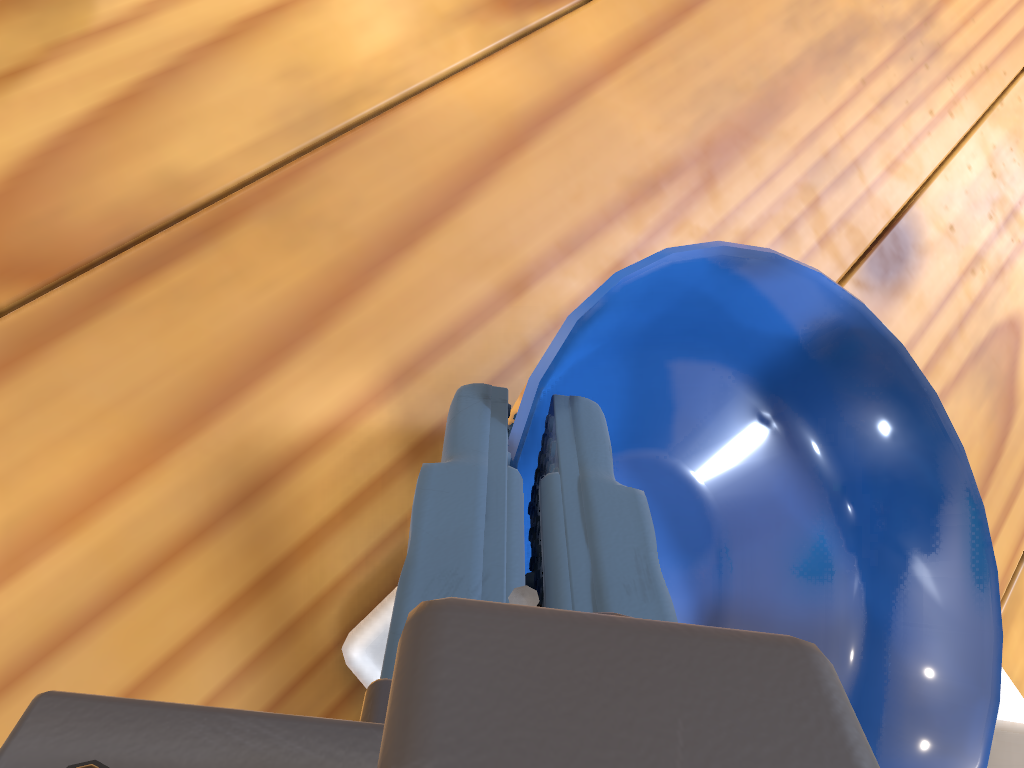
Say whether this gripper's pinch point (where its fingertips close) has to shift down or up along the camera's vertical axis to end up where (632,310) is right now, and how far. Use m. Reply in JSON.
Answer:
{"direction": "up", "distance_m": 0.030}

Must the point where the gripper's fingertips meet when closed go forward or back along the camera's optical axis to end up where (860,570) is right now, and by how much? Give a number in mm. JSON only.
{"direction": "forward", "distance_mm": 56}

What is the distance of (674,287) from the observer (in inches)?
6.95

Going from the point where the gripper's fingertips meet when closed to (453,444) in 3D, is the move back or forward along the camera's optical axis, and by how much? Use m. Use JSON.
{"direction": "back", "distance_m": 0.027}

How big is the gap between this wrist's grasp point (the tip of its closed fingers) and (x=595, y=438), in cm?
2.5

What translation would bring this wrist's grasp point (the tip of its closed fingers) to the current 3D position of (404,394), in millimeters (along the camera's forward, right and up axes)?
(56, -31, 10)

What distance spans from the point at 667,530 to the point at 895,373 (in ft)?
0.24

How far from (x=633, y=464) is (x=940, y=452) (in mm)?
79

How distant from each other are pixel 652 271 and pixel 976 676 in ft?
0.42

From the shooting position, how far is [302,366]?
7.93 inches

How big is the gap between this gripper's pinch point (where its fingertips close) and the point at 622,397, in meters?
0.05

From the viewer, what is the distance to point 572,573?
10.6 cm

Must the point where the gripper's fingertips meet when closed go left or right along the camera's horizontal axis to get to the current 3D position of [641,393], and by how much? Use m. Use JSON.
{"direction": "right", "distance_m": 0.033}

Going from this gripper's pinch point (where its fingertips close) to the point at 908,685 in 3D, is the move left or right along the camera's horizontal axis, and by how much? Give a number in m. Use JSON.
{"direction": "right", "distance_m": 0.099}

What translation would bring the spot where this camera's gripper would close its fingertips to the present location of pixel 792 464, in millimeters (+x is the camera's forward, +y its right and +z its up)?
(62, 79, -10)

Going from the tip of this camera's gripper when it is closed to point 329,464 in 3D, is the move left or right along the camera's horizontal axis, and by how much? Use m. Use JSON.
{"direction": "left", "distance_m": 0.049}

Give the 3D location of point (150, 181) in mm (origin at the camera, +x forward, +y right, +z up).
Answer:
(193, -91, 51)

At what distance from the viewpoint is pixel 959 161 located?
0.38m

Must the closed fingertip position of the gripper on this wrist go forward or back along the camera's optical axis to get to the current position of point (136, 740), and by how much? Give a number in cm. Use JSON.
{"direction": "back", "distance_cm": 9.3}

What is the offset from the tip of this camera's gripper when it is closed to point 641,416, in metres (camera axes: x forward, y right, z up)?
(0.052, 0.034, 0.004)
